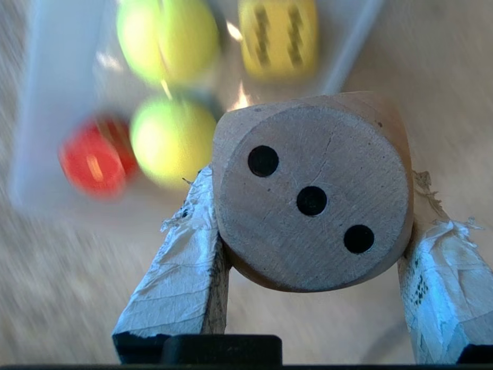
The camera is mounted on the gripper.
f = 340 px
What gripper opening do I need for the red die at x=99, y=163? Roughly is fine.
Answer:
The red die at x=99, y=163 measures 5 centimetres across.
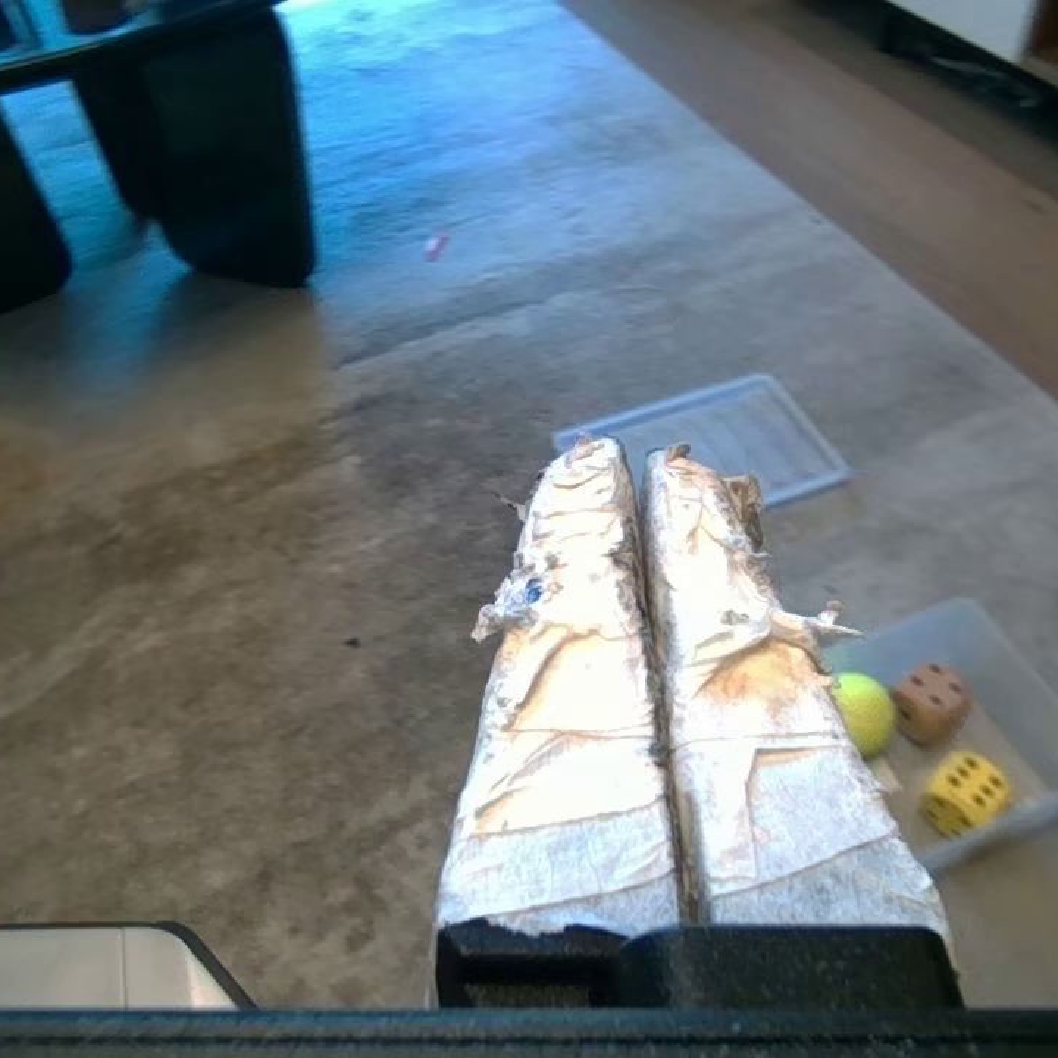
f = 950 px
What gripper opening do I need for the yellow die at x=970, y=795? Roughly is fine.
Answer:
The yellow die at x=970, y=795 measures 7 centimetres across.
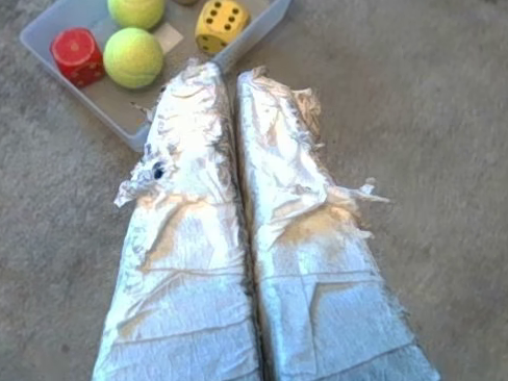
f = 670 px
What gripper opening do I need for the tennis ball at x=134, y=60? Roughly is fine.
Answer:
The tennis ball at x=134, y=60 measures 7 centimetres across.
